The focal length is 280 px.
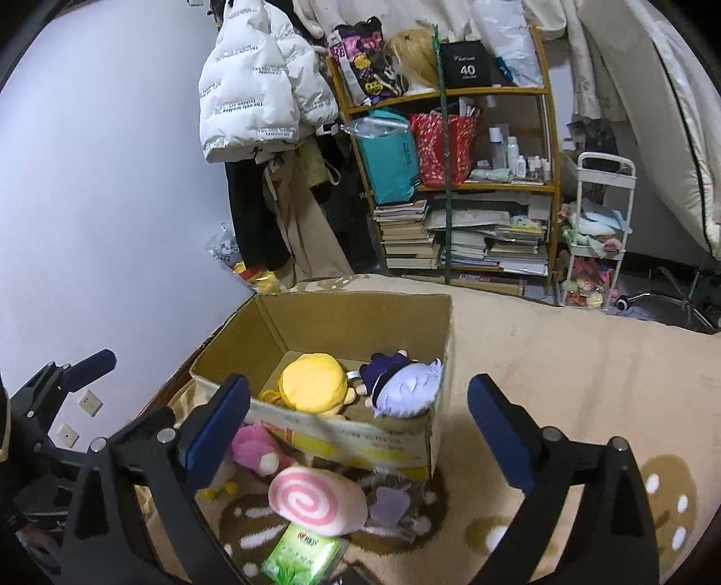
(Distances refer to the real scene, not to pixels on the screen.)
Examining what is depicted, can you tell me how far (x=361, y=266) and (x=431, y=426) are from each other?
105.7 centimetres

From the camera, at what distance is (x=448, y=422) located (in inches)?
10.22

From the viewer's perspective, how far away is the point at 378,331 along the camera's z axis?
0.309 meters

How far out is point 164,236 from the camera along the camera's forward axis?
890 mm

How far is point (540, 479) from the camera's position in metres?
0.051

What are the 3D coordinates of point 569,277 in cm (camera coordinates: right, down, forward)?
(65.9, -6.6, 68.9)

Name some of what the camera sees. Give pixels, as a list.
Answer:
- cardboard box (343, 360)

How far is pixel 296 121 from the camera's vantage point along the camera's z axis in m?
0.661

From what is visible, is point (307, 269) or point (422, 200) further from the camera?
point (307, 269)

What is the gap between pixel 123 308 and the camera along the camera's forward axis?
783 millimetres

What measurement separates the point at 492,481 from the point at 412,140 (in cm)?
91.0

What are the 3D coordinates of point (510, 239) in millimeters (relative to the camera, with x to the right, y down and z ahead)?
(539, -210, 872)

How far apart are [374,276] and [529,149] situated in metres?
0.836

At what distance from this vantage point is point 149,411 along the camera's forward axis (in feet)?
0.357

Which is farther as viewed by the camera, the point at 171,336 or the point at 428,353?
the point at 171,336

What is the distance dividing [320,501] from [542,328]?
0.337 meters

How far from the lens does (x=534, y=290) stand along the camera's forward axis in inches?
36.47

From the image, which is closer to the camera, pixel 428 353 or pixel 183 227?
pixel 428 353
